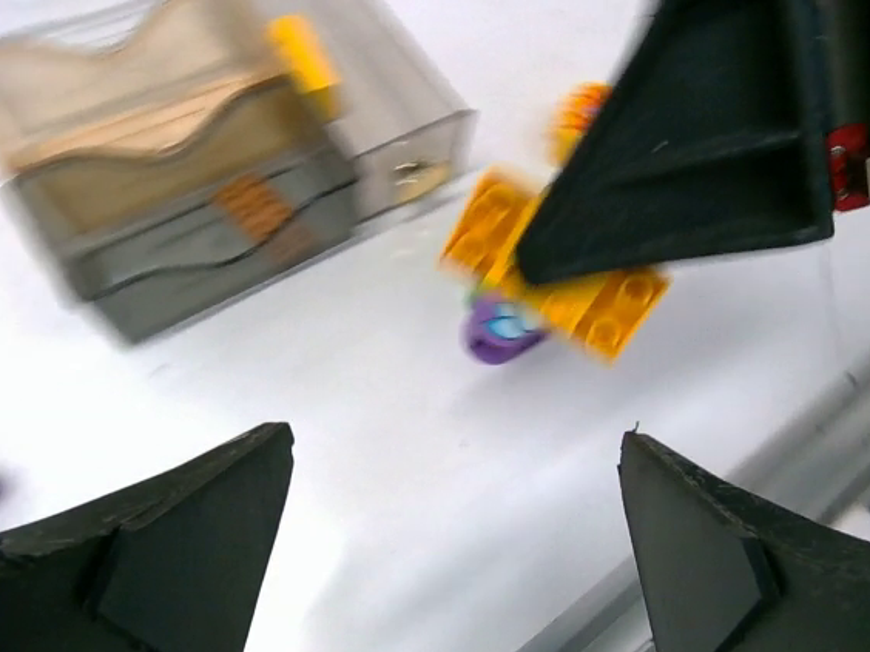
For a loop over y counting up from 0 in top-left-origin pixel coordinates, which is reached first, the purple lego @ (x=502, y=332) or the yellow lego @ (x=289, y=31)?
the yellow lego
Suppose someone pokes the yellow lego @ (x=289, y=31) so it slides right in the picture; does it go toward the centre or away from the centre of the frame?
toward the centre
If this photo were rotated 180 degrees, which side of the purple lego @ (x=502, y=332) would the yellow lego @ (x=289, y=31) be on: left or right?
right
